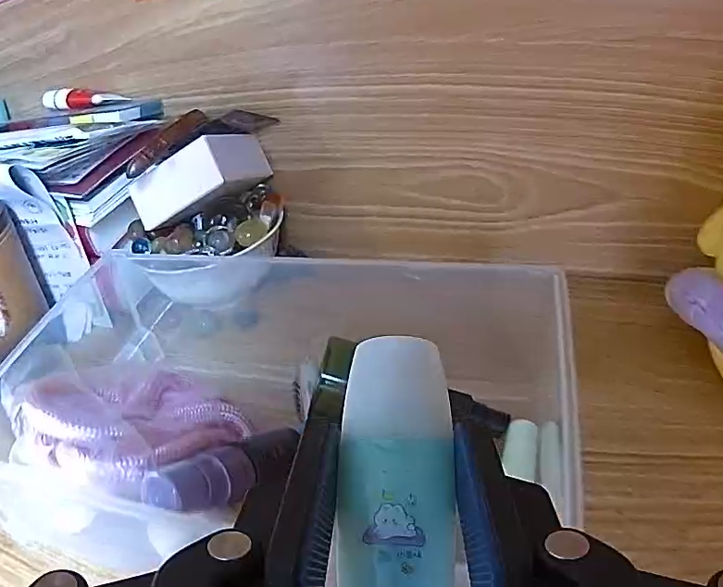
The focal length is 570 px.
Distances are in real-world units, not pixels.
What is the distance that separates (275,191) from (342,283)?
15.2 cm

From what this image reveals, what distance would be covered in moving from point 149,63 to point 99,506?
33.1 cm

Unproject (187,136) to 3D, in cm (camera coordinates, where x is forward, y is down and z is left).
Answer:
(34.5, -10.0, 11.2)

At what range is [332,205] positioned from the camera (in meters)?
0.41

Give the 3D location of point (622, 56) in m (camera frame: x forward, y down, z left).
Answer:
(0.292, -0.141, -0.152)

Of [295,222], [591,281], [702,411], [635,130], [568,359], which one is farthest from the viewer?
[295,222]

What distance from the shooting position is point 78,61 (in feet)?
1.31

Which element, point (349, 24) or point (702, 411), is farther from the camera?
point (349, 24)

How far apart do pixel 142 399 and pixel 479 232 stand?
0.813ft

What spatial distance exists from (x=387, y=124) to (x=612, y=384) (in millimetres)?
214

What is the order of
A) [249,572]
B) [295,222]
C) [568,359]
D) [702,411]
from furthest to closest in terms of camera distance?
[295,222] → [702,411] → [568,359] → [249,572]

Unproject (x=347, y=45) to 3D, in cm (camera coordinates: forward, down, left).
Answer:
(34.1, -15.7, 1.0)

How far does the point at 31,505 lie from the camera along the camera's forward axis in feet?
0.65

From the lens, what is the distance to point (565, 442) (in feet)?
0.58

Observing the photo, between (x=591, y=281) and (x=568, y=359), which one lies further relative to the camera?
(x=591, y=281)

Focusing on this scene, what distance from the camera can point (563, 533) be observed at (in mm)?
77

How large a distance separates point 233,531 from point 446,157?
31.9 cm

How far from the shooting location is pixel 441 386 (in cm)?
13.0

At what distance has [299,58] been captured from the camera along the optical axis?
0.35 metres

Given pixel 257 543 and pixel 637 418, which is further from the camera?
pixel 637 418

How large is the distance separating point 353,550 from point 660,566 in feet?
0.56

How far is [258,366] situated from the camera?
0.34m

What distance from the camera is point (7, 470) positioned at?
0.612 feet
